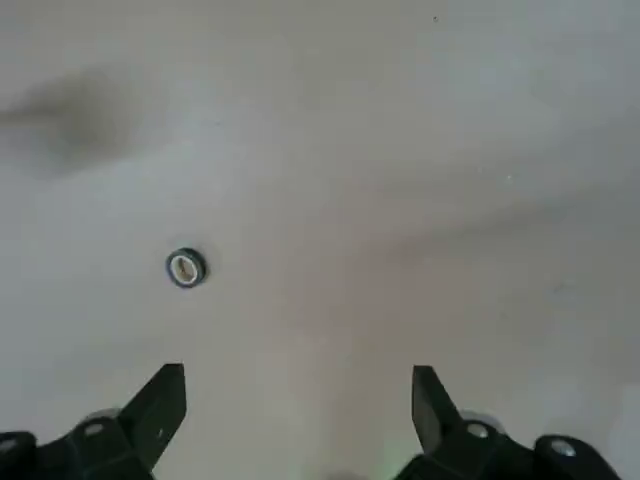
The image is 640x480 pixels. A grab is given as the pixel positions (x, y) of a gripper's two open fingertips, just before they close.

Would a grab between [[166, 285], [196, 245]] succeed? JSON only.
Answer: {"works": true}

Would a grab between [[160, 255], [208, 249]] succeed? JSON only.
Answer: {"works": false, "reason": "slips"}

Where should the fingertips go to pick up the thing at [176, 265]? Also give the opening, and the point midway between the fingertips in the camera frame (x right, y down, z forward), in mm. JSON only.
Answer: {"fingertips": [[168, 245], [204, 289]], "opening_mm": 78, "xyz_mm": [-191, 31, 547]}

